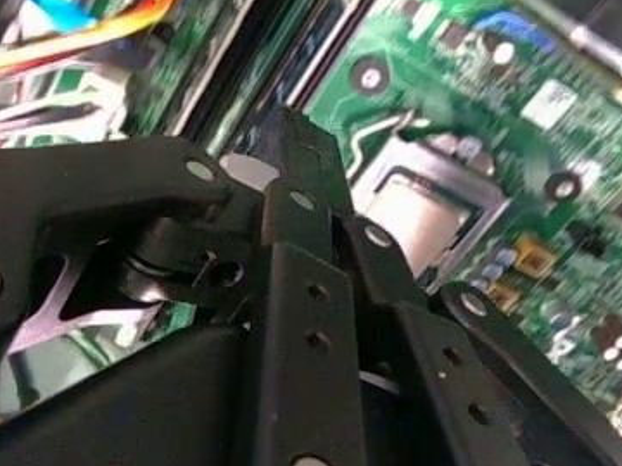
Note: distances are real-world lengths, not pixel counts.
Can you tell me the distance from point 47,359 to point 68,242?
0.644 feet

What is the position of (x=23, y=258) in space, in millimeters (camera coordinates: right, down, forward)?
(-34, 3, 79)

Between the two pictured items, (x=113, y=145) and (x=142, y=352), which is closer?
(x=142, y=352)

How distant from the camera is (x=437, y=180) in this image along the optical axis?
218 millimetres

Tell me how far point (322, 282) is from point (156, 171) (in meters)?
0.03

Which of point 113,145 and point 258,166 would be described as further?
point 258,166

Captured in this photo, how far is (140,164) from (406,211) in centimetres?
12.7

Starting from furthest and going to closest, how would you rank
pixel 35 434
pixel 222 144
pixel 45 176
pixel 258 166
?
pixel 222 144
pixel 258 166
pixel 45 176
pixel 35 434

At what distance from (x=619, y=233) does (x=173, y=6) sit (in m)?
0.16

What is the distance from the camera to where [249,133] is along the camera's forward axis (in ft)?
0.68

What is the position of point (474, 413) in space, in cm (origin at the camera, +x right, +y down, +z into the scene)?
(2.1, 2.3, 9.3)

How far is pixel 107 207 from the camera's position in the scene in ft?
0.32

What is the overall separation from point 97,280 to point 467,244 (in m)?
0.15

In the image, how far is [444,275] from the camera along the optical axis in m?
0.24

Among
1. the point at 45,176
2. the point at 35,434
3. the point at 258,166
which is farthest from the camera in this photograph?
the point at 258,166

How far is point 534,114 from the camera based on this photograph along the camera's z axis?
0.21 meters

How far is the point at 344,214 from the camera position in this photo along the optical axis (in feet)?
0.45

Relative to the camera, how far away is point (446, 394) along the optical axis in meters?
0.09

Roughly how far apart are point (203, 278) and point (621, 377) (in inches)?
8.52

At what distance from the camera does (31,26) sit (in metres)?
0.15

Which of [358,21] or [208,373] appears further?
[358,21]

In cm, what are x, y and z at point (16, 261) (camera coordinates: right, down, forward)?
(-3.5, 0.3, 7.8)

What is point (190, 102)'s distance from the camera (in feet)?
0.63
